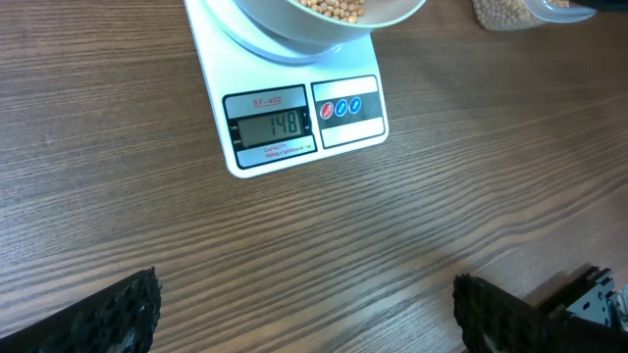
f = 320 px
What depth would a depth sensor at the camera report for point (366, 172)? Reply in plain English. Point (366, 172) has a depth from the camera of 299 mm.
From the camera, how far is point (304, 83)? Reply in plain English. Relative to the camera, point (304, 83) sits at a depth of 255 mm.
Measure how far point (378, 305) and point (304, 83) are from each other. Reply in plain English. From point (378, 305) to point (304, 83) it is 209 mm.
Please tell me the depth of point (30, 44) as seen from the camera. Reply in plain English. In camera coordinates, point (30, 44) has a depth of 201 mm.
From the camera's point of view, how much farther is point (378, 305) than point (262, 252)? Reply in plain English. Point (378, 305) is more remote from the camera than point (262, 252) by 42 mm.
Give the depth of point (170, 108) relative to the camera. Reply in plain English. Point (170, 108) sits 232 mm from the camera.
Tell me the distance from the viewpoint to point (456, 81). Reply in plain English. Point (456, 81) sits 359 mm from the camera.
